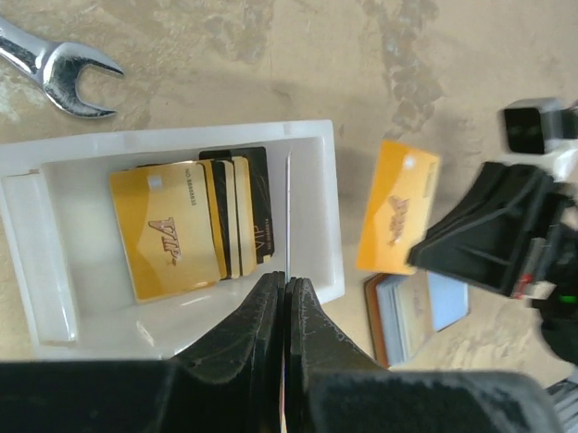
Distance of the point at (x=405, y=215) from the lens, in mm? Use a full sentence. The point at (x=405, y=215) sits 269 mm from the camera.
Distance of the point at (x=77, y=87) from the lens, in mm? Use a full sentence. The point at (x=77, y=87) sits 245 mm from the camera.
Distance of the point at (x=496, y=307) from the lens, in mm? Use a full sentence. The point at (x=496, y=307) sits 549 mm from the camera.
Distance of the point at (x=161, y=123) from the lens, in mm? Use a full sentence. The point at (x=161, y=123) sits 275 mm from the camera.
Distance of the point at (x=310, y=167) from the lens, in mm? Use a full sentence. The point at (x=310, y=167) sits 264 mm from the camera.
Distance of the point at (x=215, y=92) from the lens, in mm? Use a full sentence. The point at (x=215, y=92) sits 294 mm from the camera.
